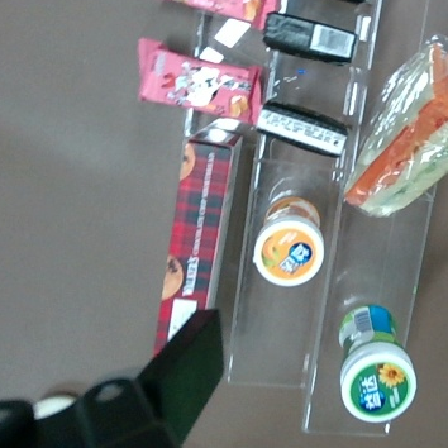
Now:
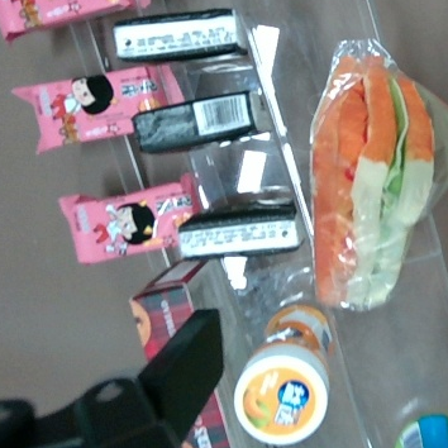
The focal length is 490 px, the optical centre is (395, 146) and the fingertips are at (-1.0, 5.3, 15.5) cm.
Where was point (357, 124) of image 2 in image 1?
out of view
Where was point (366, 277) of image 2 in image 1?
[389, 193]
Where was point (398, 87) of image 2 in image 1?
out of view
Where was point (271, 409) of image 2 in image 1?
[280, 257]
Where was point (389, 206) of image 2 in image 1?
out of view
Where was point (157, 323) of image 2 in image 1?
[199, 167]
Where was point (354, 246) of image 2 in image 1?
[403, 169]
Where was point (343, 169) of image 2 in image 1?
[438, 118]
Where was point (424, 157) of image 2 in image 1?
out of view
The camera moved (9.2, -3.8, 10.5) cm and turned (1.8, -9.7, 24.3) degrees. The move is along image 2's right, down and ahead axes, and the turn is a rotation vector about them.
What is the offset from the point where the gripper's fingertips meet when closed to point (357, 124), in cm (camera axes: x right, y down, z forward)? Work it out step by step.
Match in image 1: out of view, so can't triangulate
Depth by eye ≈ 20.3 cm
Right of the camera = (x - centre x) · depth / focal length = (357 - 395) · 20.3 / 490 = -1.6 cm
Down from the camera = (y - centre y) · depth / focal length = (124 - 146) · 20.3 / 490 = -0.9 cm
Offset = (right, down, depth) - fingertips = (-1.6, -0.9, 20.3) - (-1.0, 5.3, 15.5) = (-0.6, -6.2, 4.8) cm
Is that point where the fingertips would close? no
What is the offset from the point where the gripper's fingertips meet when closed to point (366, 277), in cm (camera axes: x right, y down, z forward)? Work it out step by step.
Match in image 1: (389, 193)
Lens distortion: small
Without the rotation = (389, 193) rotated by (-1.8, 9.7, -24.3) degrees = (494, 190)
Disparity in x = 494 - 366 = 128 px
Pixels from centre = 494 - 395 = 99 px
Depth = (focal length · move right - pixels from centre · move ahead) / disparity = (490 · 9.2 - 99 · 10.5) / 128 = (4508 - 1039.5) / 128 = 3468.5 / 128 = 27.1 cm
Right of the camera = (x - centre x) · depth / focal length = (366 - 395) · 27.1 / 490 = -1.6 cm
Down from the camera = (y - centre y) · depth / focal length = (277 - 146) · 27.1 / 490 = 7.2 cm
Offset = (right, down, depth) - fingertips = (-1.6, 7.2, 27.1) - (-1.0, 5.3, 15.5) = (-0.6, 1.9, 11.6) cm
Is that point where the fingertips would close? no
